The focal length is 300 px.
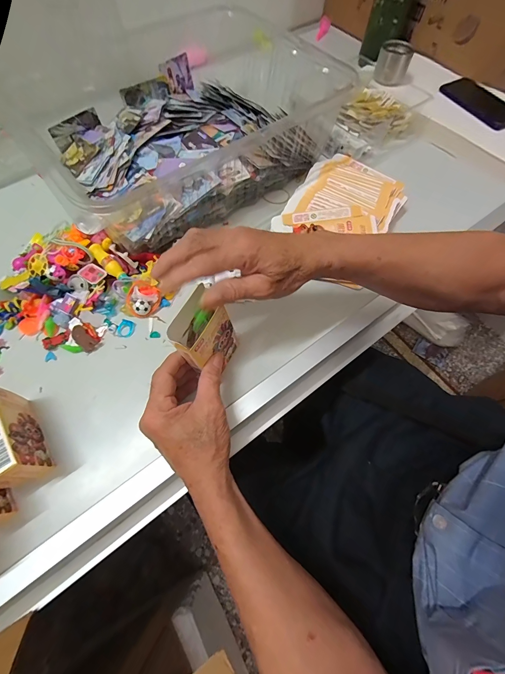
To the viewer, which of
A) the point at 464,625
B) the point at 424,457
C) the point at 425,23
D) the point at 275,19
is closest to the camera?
the point at 464,625

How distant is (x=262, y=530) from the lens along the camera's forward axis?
280 mm

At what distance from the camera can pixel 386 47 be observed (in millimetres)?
619

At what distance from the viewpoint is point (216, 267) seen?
0.265 meters

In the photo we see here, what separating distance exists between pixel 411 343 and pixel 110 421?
1167 millimetres

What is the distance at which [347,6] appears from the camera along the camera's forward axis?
846 mm

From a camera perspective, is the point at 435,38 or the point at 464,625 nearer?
the point at 464,625

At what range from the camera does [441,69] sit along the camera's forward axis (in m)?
0.720

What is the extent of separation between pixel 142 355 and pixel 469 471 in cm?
39.0

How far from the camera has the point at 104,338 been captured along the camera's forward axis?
0.389 metres

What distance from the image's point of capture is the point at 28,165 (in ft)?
1.693

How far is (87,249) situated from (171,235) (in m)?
0.116

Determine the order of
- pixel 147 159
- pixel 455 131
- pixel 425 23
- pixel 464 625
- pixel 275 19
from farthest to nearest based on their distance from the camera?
pixel 275 19 > pixel 425 23 > pixel 455 131 > pixel 147 159 > pixel 464 625

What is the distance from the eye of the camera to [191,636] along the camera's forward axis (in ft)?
1.848

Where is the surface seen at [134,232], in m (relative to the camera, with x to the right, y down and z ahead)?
(-0.162, -0.144, 0.404)

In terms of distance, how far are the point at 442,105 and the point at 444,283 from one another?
545 millimetres

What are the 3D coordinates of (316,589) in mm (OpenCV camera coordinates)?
(56, 222, 264)

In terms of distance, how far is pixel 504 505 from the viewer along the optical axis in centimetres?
25.9

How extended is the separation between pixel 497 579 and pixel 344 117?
29.34 inches

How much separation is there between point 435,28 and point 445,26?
0.065ft

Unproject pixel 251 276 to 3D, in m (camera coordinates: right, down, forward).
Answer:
(-0.001, -0.057, 0.275)

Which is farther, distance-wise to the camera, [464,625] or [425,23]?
[425,23]

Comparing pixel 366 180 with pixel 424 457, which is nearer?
pixel 424 457
